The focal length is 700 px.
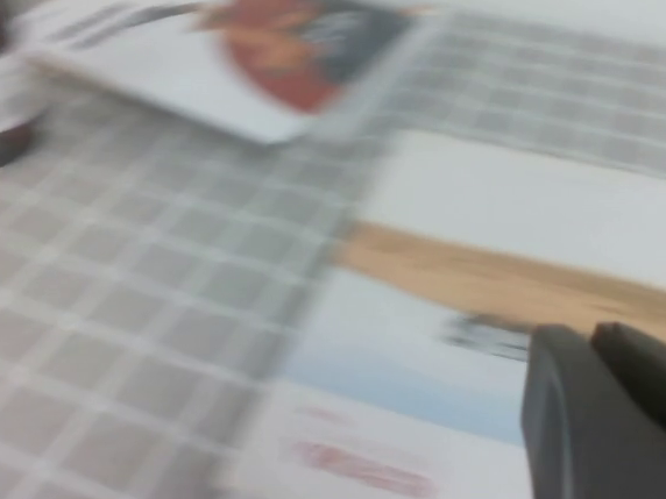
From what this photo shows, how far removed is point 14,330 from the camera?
0.386 m

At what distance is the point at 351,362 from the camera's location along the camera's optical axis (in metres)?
0.348

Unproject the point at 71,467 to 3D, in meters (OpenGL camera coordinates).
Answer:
(-0.121, -0.101, -0.324)

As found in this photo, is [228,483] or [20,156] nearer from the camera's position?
[228,483]

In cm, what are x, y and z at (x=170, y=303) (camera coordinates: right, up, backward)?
(-9.4, -3.1, -40.3)

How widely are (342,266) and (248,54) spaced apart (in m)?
0.250

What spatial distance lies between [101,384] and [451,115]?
334 millimetres

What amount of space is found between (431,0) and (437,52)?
8.8cm

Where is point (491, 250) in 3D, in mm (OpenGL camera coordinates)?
(92, -1, -411)

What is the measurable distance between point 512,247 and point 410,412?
134 mm

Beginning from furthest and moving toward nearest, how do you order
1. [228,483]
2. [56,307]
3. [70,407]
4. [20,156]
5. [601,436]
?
[20,156] → [56,307] → [70,407] → [228,483] → [601,436]

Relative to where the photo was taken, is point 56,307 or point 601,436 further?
point 56,307

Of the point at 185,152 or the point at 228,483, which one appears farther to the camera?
the point at 185,152

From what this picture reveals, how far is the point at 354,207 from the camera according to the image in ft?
1.536

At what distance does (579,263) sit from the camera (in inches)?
15.89

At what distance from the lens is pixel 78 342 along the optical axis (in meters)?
0.380

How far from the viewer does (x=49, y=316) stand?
394mm

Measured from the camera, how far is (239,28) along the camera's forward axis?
599mm

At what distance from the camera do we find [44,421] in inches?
13.50

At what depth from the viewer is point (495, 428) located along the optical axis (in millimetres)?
322

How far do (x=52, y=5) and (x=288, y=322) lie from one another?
16.49 inches

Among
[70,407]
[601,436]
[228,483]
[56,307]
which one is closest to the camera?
[601,436]

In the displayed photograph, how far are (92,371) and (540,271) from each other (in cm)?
24.9
